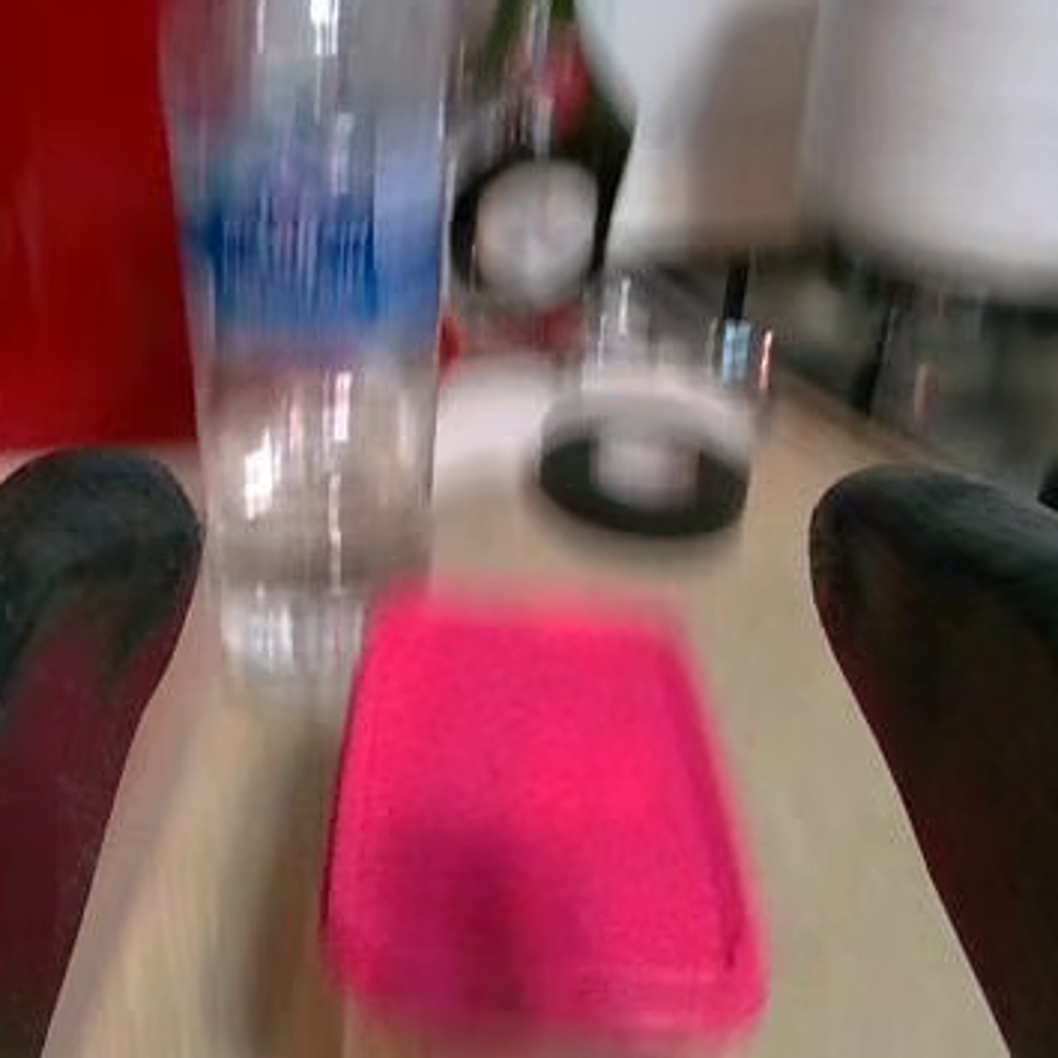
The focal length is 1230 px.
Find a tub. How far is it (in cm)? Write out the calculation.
Position in the image: (542, 853)
Endpoints: (330, 845), (742, 845)
Span in the image = 742 - 330 = 412 px
Actual span ≈ 6.4 cm
Depth = focal length * actual span / span in the image = 1230 * 6.4 / 412 = 19.1 cm
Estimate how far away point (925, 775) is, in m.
0.086
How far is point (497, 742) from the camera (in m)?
0.207
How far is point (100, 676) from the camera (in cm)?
8.0
